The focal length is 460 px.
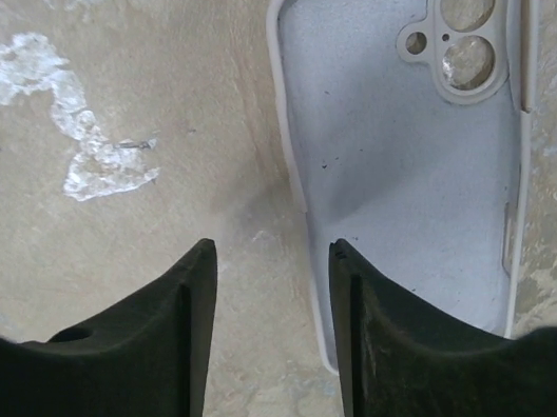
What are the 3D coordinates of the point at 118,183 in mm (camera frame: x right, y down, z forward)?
(-55, -8, 156)

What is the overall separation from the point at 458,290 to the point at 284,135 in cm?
9.4

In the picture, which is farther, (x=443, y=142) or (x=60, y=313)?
(x=60, y=313)

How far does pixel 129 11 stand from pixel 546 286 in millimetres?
184

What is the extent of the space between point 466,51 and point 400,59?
21 mm

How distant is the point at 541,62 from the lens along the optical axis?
144mm

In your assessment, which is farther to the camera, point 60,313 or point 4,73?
point 60,313

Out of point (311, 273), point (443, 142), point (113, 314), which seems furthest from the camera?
point (311, 273)

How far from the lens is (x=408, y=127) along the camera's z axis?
151 mm

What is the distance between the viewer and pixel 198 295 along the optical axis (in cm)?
10.7

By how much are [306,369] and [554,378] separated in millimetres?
175

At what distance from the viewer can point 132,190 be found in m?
0.16

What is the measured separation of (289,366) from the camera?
19.8 cm

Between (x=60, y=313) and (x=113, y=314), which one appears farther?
(x=60, y=313)

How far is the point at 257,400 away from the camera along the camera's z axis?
20.6 cm

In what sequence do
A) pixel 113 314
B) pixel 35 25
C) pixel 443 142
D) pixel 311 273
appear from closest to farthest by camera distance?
1. pixel 113 314
2. pixel 35 25
3. pixel 443 142
4. pixel 311 273

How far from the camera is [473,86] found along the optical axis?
146 mm

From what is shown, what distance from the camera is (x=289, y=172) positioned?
157mm

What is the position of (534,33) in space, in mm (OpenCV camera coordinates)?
(79, -54, 139)

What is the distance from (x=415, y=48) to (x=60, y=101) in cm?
11.2

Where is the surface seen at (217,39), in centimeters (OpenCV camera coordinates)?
(-1.8, -5.1, 13.7)

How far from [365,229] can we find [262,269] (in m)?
0.04

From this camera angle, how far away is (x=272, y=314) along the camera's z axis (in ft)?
0.60
